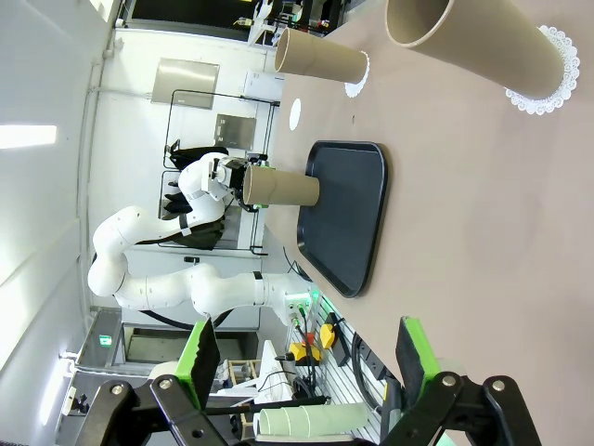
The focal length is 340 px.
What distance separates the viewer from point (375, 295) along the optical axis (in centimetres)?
50.5

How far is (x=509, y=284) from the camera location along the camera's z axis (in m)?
0.278

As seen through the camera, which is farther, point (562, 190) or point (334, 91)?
point (334, 91)

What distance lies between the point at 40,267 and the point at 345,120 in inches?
124.33

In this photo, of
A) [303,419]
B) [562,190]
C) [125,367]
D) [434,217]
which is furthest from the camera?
[125,367]

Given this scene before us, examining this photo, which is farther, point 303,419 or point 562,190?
point 303,419

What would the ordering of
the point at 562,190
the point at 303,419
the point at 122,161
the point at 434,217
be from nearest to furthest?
the point at 562,190 → the point at 434,217 → the point at 303,419 → the point at 122,161

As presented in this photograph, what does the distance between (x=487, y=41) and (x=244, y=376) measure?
3864mm

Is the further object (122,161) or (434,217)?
(122,161)

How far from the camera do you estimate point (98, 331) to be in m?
4.434

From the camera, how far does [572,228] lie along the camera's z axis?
0.705 feet

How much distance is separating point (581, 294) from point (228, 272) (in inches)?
181.21

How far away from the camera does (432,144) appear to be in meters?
0.397

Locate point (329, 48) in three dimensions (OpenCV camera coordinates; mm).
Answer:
(57, -332, 535)

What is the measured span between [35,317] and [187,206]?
223.5 cm

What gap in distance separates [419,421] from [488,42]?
0.230 m

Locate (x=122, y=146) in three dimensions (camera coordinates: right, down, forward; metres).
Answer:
(-2.258, -1.132, 3.797)

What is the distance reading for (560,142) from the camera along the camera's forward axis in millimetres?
225

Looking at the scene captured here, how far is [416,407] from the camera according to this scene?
0.083m

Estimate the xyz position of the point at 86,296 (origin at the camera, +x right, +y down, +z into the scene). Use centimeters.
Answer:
(-304.7, 89.4, 412.0)

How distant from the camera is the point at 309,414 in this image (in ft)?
2.245

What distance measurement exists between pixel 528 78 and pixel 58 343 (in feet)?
14.113

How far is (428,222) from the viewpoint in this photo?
1.322 ft
